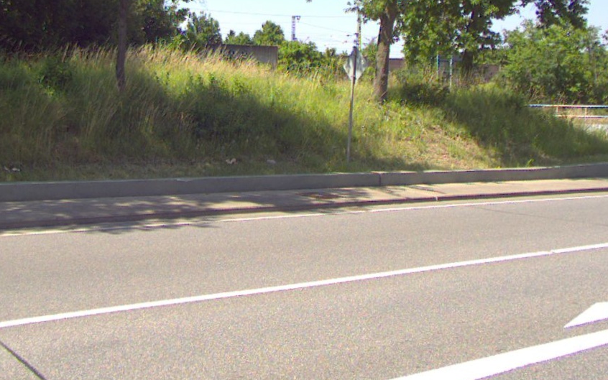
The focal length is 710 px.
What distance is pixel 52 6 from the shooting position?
23.1 meters

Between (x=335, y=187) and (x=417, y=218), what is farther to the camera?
(x=335, y=187)

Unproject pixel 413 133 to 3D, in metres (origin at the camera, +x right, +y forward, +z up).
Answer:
(2.97, 20.85, 1.54)

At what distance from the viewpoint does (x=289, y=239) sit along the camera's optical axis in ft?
30.0

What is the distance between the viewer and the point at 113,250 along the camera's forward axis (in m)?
7.86

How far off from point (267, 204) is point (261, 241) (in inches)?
130

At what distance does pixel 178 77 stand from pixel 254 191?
6.97 meters

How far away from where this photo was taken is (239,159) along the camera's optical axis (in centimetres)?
1545

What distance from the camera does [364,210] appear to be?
489 inches

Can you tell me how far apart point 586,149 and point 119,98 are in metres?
16.7

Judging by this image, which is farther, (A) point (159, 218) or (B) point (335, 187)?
(B) point (335, 187)

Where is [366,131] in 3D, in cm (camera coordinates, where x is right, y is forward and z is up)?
(158, 1943, 150)

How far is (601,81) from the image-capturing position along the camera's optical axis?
58897 millimetres

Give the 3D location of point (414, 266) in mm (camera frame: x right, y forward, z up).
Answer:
(1107, 7884, -753)

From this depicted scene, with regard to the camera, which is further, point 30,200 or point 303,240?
point 30,200

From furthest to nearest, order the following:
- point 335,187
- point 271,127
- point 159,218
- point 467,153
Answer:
point 467,153 > point 271,127 > point 335,187 > point 159,218

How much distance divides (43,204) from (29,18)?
582 inches

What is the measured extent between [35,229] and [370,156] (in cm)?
1085

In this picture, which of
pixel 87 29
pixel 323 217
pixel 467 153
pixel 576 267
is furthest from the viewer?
pixel 87 29

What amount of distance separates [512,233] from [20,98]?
9.76 meters

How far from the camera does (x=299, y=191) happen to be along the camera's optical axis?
13.4 metres

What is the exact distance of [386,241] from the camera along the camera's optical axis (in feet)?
31.3

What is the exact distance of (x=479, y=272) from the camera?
7.88 meters
